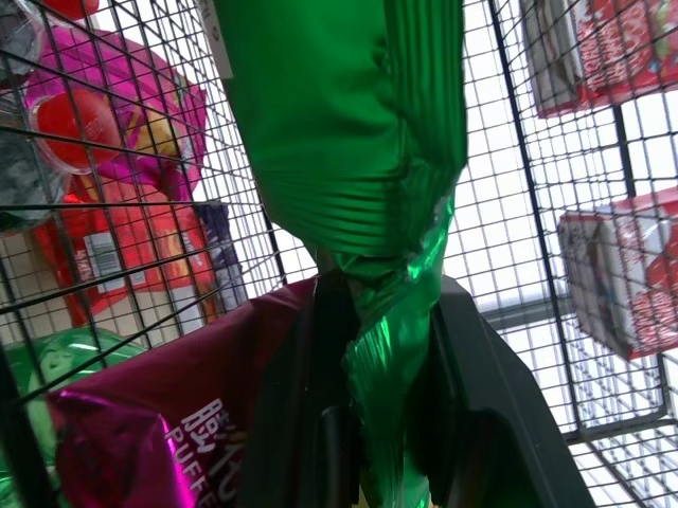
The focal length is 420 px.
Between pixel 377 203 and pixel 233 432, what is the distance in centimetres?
5.0

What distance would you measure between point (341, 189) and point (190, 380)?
47 millimetres

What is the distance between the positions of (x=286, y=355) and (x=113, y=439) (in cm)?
3.5

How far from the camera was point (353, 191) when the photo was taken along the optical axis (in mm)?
62

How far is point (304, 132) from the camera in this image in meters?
0.062

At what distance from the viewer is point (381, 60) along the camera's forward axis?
0.058 metres

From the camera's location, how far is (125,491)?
72 mm

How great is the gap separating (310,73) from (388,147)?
0.60 inches

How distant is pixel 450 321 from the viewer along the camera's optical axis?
0.065 meters

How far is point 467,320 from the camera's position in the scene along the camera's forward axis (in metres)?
0.066

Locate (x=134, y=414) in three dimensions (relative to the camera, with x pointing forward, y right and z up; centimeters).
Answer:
(7.2, -3.5, -2.8)

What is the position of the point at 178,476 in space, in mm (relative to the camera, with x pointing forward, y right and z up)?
(72, -27, -39)

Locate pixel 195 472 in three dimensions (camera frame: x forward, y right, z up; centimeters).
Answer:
(7.2, -2.4, -3.8)

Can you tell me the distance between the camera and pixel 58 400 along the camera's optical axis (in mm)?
71

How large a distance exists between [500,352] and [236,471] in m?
0.051

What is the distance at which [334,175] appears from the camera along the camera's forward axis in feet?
0.204

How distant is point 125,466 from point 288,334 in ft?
0.121

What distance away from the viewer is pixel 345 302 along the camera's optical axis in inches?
2.83
